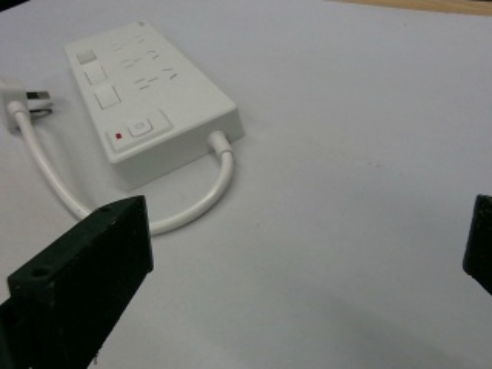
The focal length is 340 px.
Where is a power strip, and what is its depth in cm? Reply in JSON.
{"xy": [157, 106], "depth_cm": 22.8}
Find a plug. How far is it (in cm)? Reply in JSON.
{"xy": [13, 96], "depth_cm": 25.4}
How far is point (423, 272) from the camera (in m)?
0.152
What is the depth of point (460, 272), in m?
0.150
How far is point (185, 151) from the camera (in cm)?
21.4
